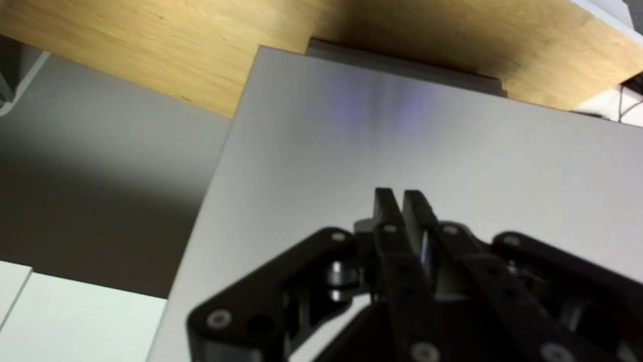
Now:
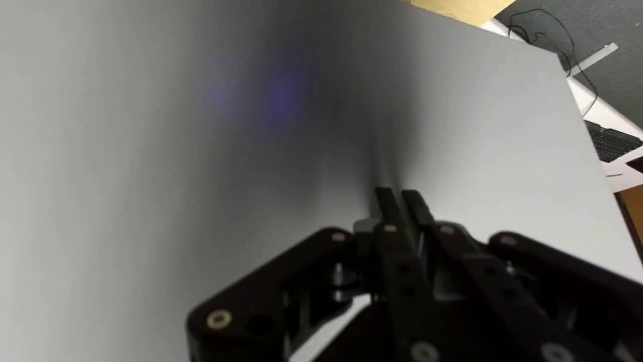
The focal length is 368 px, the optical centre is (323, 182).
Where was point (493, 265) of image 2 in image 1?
on the gripper
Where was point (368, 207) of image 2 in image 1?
moved
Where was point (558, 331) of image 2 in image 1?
on the gripper
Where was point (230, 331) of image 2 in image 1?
on the gripper
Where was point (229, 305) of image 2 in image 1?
on the gripper
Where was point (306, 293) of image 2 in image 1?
on the gripper
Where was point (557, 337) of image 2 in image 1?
on the gripper
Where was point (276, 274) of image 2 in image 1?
on the gripper
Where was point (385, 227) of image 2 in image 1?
on the gripper
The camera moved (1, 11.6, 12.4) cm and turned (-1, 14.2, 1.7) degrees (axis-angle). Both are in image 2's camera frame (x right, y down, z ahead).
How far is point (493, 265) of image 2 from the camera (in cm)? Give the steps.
Same point in image 1: it moves with the camera, so can't triangulate
Depth by eye ~ 9.9 cm
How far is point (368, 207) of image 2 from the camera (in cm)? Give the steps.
Same point in image 1: it moved, so can't triangulate
Depth by eye ~ 16.4 cm
